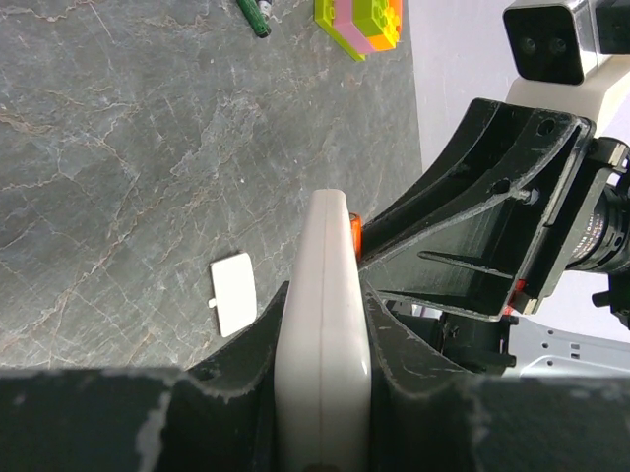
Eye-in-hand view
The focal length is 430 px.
- which nearer the spot at [70, 340] vs the spot at [454, 95]: spot at [70, 340]
- depth diff the spot at [494, 336] - the spot at [427, 216] (centimetres): 26.3
- distance camera to the spot at [104, 148] (centimetres): 19.9
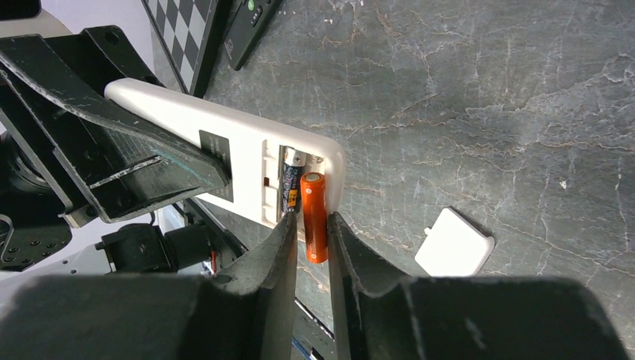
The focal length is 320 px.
- which nearer the spot at [609, 294] vs the spot at [333, 342]: spot at [609, 294]
- depth diff the spot at [561, 245] - the spot at [621, 160] (centimetres): 2.3
- distance camera to the spot at [597, 146] (centimetres): 14.4
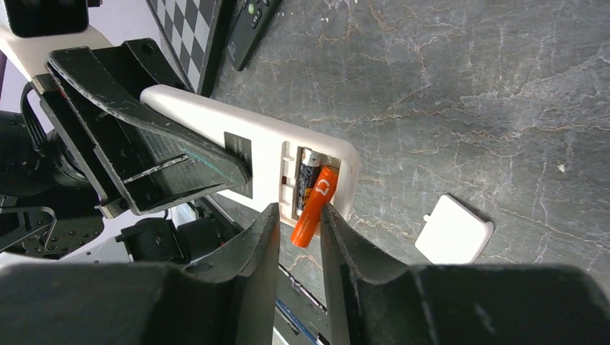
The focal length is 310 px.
- which nearer the spot at [219, 37] vs the spot at [464, 70]: spot at [464, 70]
- distance camera to the spot at [134, 194] (centimetres): 18.5
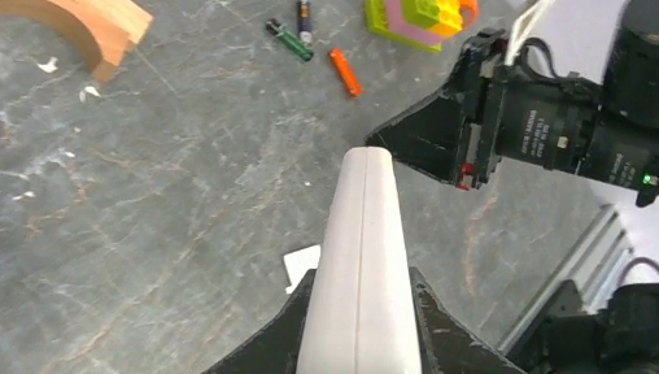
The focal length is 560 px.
- which nearer the spot at [609, 329] vs the spot at [112, 270]: spot at [112, 270]
- distance camera to the spot at [299, 308] (centimetres): 11.1
